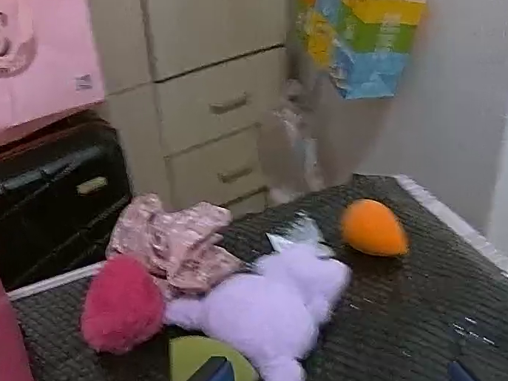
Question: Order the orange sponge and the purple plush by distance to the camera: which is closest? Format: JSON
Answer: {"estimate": "purple plush"}

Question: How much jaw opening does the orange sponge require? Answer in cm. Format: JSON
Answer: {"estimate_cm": 4.6}

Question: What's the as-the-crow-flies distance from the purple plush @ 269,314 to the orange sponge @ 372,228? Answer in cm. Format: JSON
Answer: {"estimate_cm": 11.9}

